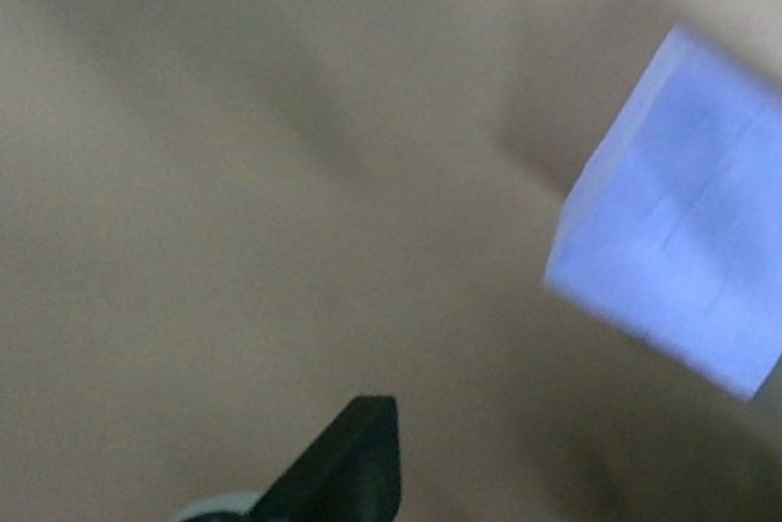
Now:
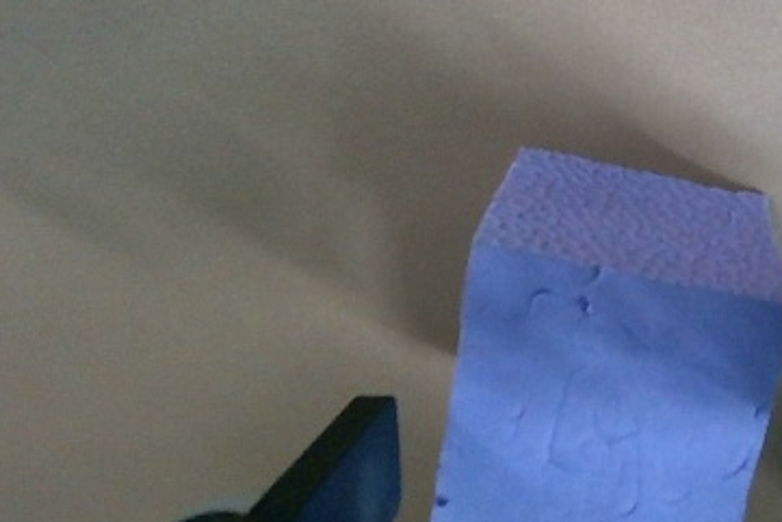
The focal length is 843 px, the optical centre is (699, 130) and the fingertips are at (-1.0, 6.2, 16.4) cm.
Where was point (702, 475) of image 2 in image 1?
[772, 297]
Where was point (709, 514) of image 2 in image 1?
[762, 332]
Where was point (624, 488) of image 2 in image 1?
[708, 291]
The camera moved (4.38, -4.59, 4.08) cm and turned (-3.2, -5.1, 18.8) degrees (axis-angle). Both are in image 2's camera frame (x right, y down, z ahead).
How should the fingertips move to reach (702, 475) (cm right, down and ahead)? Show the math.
Match in image 1: (772, 297)
Lens distortion: small
Without the rotation = (772, 297) rotated by (3.2, 5.1, -18.8) degrees = (889, 207)
Parallax in y = 207 − 475 = -268 px
Pixels from centre = 207 − 130 = 77 px
Depth = (focal length × move down − pixels from centre × move ahead) ÷ parallax = (843 × (-4.59) − 77 × 4.08) ÷ (-268) = (-3869.37 − 314.16) ÷ (-268) = -4183.53 ÷ (-268) = 15.6 cm
Right of the camera = (x − centre x) × depth ÷ focal length = (702 − 699) × 15.6 ÷ 843 = 0.1 cm
Down from the camera = (y − centre y) × depth ÷ focal length = (475 − 130) × 15.6 ÷ 843 = 6.4 cm
From the fingertips = (right, down, depth) − fingertips = (0.1, 6.4, 15.6) − (-1.0, 6.2, 16.4) = (1.1, 0.2, -0.8) cm
Would closing now pinch that exact spot? yes
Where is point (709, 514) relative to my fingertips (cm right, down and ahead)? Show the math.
Match in image 1: (762, 332)
Lens distortion: small
Without the rotation = (762, 332) rotated by (3.2, 5.1, -18.8) degrees = (890, 243)
Parallax in y = 243 − 514 = -271 px
Pixels from centre = 243 − 130 = 113 px
Depth = (focal length × move down − pixels from centre × move ahead) ÷ parallax = (843 × (-4.59) − 113 × 4.08) ÷ (-271) = (-3869.37 − 461.04) ÷ (-271) = -4330.41 ÷ (-271) = 16.0 cm
Right of the camera = (x − centre x) × depth ÷ focal length = (709 − 699) × 16.0 ÷ 843 = 0.2 cm
Down from the camera = (y − centre y) × depth ÷ focal length = (514 − 130) × 16.0 ÷ 843 = 7.3 cm
From the fingertips = (right, down, depth) − fingertips = (0.2, 7.3, 16.0) − (-1.0, 6.2, 16.4) = (1.2, 1.1, -0.4) cm
Would closing now pinch that exact spot? maybe
